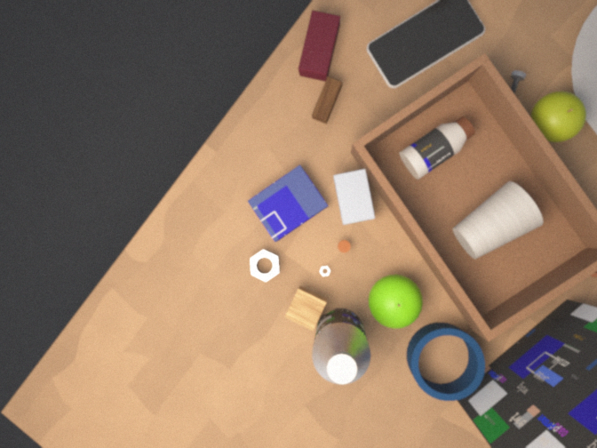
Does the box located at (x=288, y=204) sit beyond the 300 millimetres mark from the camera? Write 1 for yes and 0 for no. 1
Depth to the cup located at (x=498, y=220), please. Approx. 653 millimetres.
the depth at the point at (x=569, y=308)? Approx. 681 millimetres.
